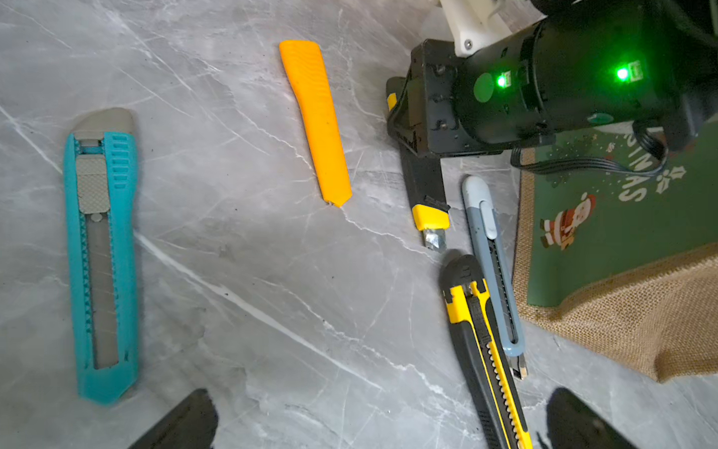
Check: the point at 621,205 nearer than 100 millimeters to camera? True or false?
False.
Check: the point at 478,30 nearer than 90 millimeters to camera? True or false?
False.
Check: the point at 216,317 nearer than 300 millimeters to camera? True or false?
True.
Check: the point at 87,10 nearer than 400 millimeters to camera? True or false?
True.
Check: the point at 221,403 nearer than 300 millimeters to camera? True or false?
True.
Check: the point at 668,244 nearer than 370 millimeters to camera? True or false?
True.
